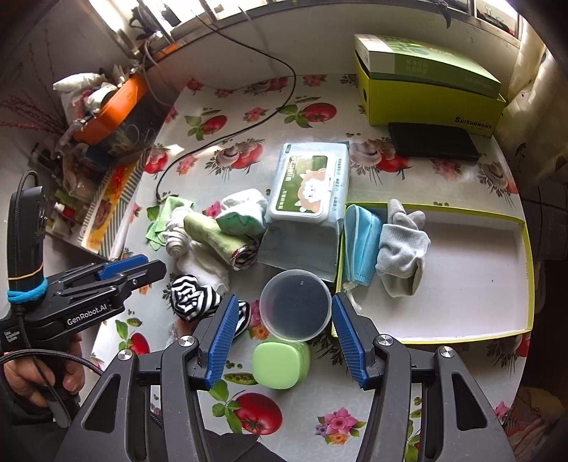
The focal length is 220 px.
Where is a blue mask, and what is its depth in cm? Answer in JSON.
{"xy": [359, 245], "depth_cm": 22.9}
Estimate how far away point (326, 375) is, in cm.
21.9
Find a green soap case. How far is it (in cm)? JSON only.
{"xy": [280, 362], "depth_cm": 18.4}
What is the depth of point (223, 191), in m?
0.357
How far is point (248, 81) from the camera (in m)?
0.458
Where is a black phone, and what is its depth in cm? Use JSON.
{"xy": [432, 145], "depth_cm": 26.7}
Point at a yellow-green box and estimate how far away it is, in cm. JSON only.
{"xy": [424, 87], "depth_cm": 21.8}
